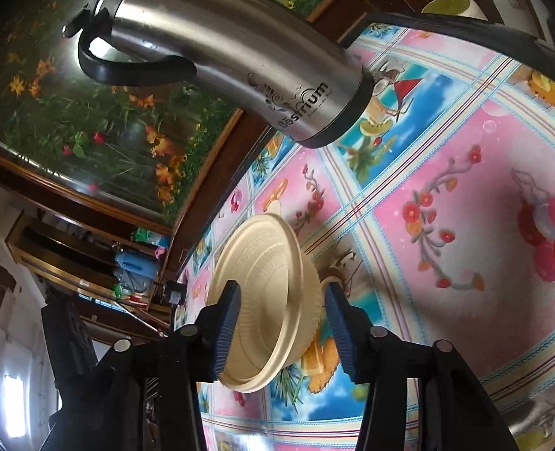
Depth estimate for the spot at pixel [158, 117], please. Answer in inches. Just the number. 36.3
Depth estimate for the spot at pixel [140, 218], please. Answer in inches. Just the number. 51.2
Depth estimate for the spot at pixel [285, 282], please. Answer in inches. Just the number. 8.2
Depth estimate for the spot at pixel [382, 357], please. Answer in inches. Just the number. 2.5
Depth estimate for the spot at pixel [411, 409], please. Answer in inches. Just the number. 3.0
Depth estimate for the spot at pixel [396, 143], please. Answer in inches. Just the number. 6.0
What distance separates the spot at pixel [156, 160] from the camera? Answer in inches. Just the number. 42.8
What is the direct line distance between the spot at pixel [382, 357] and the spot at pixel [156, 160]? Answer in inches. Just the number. 50.8
